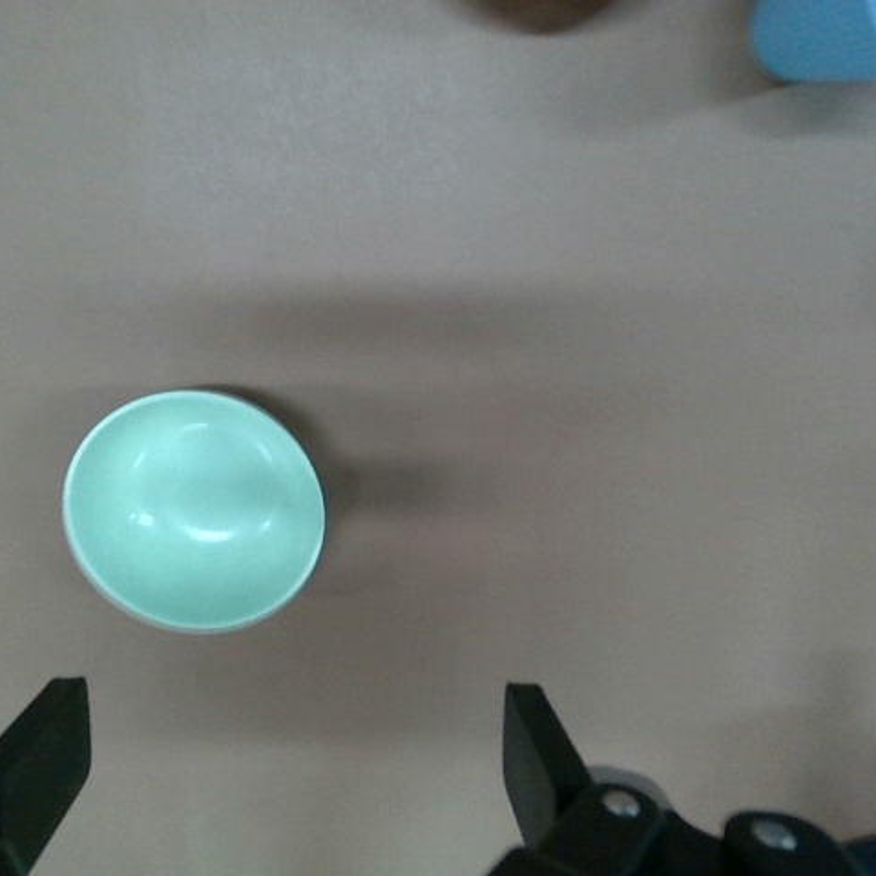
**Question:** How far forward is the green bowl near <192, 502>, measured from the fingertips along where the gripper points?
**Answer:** About 25 cm

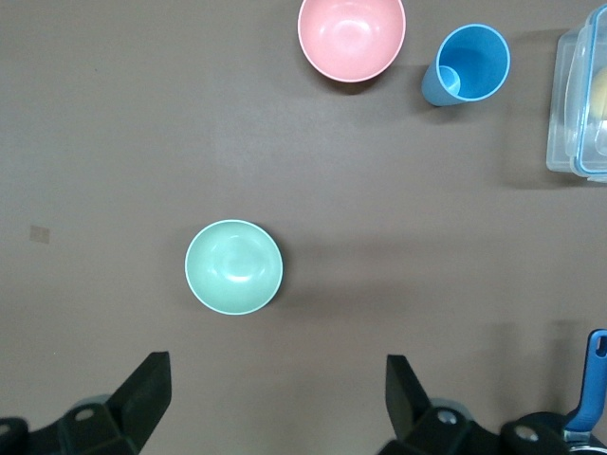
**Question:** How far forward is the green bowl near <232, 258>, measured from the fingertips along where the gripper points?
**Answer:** About 39 cm

